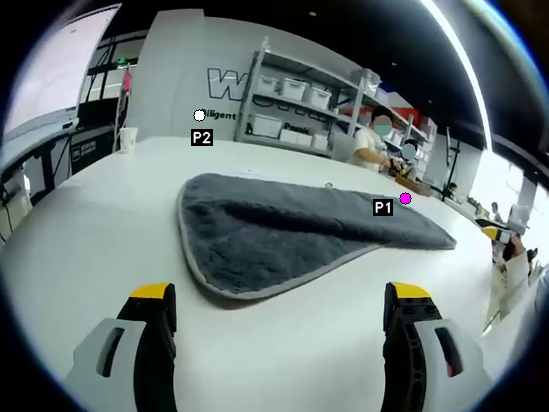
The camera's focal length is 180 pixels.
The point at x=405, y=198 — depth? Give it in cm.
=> It's about 70.9 cm away.
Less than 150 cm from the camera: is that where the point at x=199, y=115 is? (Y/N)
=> N
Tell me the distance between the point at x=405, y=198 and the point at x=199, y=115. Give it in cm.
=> They're about 257.5 cm apart.
